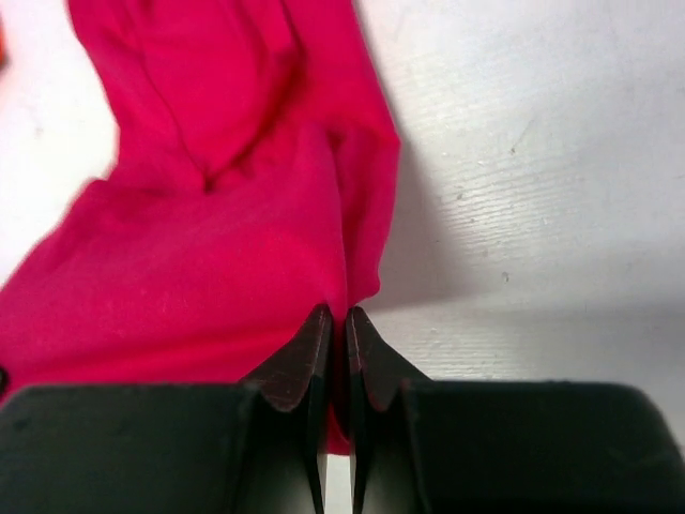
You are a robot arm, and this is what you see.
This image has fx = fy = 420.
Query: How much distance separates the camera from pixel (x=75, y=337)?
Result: Approx. 7.7 in.
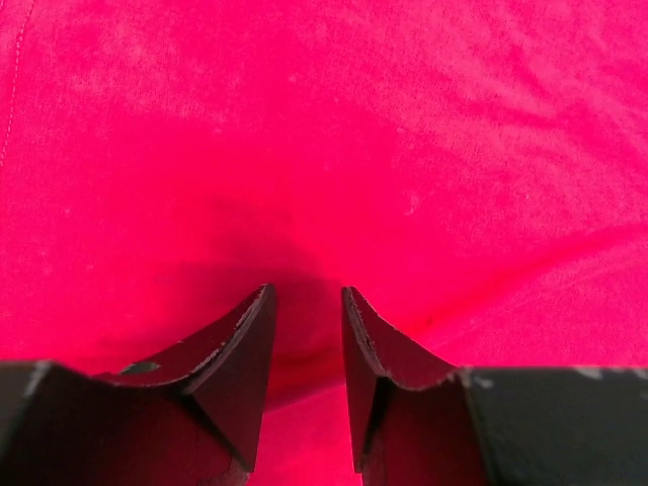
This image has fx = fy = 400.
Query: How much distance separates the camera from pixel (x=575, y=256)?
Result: Approx. 7.8 in.
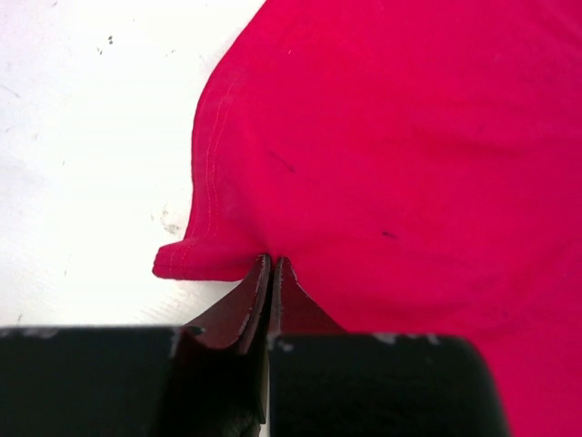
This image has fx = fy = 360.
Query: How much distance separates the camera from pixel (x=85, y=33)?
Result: Approx. 9.5 in.
